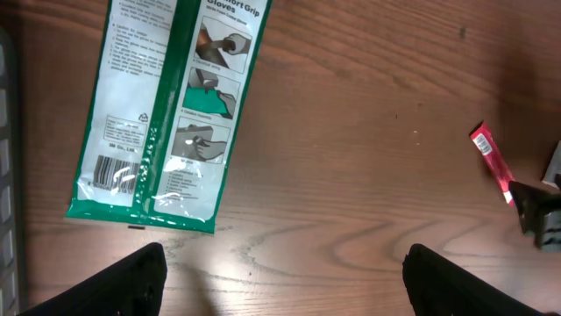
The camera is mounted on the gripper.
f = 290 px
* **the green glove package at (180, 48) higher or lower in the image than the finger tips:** higher
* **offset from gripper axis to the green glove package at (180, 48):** left 95 mm; up 48 mm
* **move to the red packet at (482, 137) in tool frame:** right 292 mm; down 81 mm; forward 314 mm
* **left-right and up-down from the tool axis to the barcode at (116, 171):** left 156 mm; down 56 mm
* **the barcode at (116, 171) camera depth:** 266 mm
